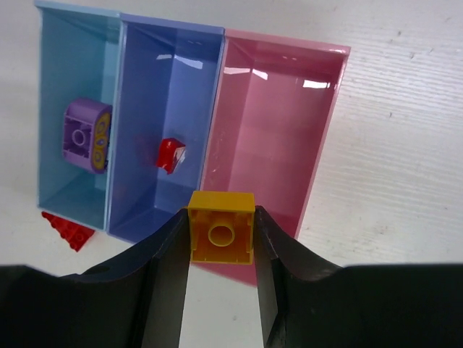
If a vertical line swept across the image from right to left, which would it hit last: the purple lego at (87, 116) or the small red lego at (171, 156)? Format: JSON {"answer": "the purple lego"}
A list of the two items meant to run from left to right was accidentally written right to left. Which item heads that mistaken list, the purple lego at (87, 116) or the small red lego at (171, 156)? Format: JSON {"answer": "the small red lego"}
